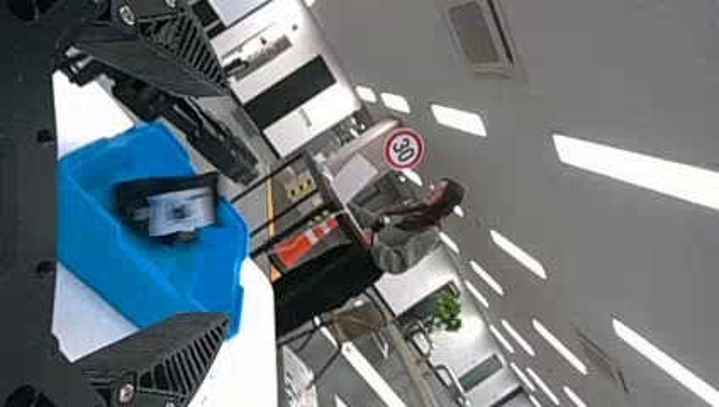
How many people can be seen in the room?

One person

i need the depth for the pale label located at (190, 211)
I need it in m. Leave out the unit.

0.51

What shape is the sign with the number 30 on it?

The sign is round.

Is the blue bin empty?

No, there is a dark item with a pale patch inside it.

